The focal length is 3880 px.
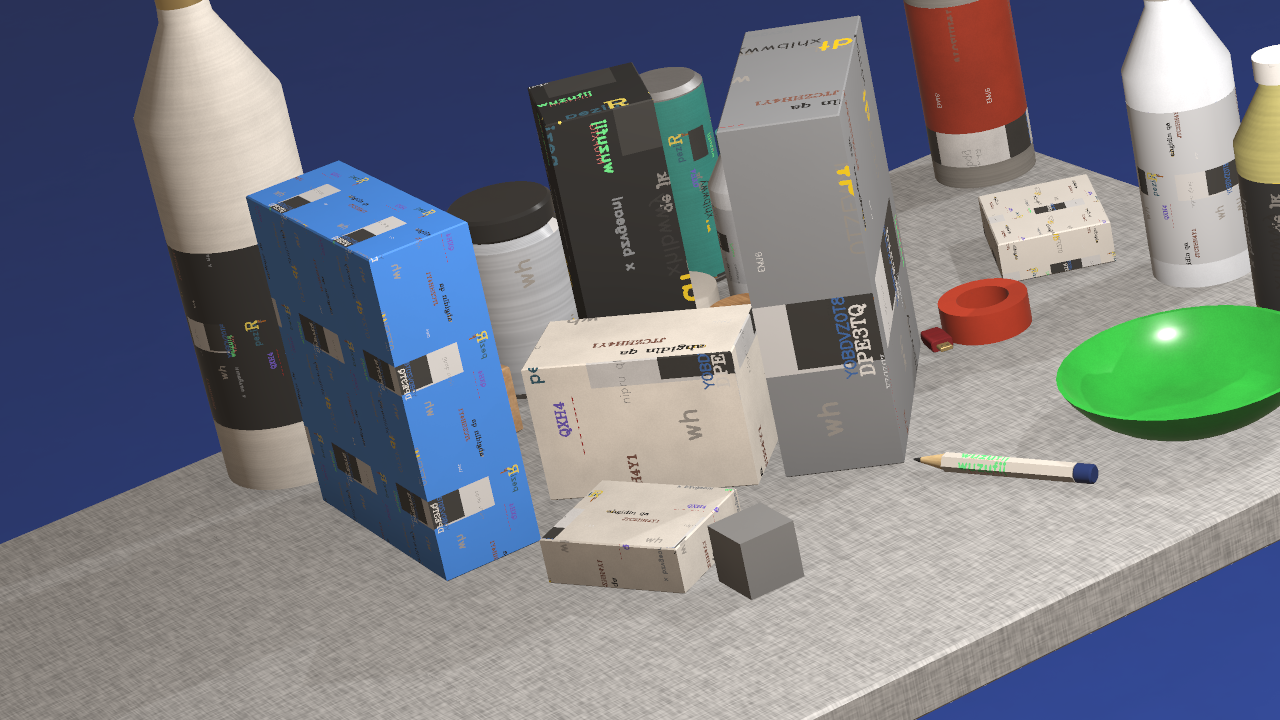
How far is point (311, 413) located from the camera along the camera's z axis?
88.32 inches

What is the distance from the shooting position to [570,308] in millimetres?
2349

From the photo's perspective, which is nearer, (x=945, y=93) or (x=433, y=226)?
(x=433, y=226)

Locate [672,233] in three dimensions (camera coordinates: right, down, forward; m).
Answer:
(0.019, -0.073, 2.236)

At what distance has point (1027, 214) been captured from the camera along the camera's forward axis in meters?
2.40

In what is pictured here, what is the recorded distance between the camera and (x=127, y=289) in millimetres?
4601

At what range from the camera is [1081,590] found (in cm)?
200.1

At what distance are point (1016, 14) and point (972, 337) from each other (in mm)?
2617

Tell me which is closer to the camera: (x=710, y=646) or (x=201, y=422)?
(x=710, y=646)

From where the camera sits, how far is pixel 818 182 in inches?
83.02

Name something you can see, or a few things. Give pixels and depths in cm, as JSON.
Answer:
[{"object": "cube", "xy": [756, 551], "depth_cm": 205.1}]

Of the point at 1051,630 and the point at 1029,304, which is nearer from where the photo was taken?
the point at 1051,630

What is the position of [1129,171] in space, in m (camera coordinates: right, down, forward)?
(0.545, -0.210, 4.319)

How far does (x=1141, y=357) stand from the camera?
2.20 m

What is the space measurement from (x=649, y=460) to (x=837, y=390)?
0.12 metres

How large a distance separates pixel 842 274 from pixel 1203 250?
284 mm

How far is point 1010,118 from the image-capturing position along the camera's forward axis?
251.6 cm

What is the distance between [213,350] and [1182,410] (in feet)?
1.86
